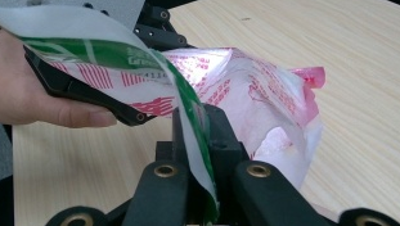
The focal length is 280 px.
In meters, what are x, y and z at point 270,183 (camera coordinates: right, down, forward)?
(0.017, 0.017, 0.070)

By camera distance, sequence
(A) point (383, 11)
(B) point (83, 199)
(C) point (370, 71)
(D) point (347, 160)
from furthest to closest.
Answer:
1. (A) point (383, 11)
2. (C) point (370, 71)
3. (D) point (347, 160)
4. (B) point (83, 199)

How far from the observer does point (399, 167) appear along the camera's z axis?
10.76 inches

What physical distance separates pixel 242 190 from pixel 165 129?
0.250 m

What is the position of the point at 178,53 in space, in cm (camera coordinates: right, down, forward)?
(-1.4, -3.8, 17.6)

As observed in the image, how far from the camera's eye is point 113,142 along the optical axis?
0.304 metres

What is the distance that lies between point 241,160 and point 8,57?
6.63 inches

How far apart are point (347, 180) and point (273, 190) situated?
234mm

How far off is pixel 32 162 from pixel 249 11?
40.4 cm

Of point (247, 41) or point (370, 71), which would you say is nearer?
point (370, 71)

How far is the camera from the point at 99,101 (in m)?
0.171

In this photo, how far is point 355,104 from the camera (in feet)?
1.079

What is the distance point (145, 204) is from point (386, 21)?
0.505 metres

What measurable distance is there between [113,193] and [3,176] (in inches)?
40.04

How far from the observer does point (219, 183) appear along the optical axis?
82mm

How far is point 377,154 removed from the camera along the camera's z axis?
0.929ft

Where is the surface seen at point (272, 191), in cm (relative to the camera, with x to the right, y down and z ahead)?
(1.6, 1.8, 6.7)

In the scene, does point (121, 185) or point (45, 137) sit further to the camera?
point (45, 137)

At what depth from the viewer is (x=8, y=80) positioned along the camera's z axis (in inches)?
6.65

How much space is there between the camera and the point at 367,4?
18.88 inches

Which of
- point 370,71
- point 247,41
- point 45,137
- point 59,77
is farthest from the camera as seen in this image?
point 247,41

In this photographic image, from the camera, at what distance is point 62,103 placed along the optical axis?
17.0cm

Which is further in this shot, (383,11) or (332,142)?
(383,11)
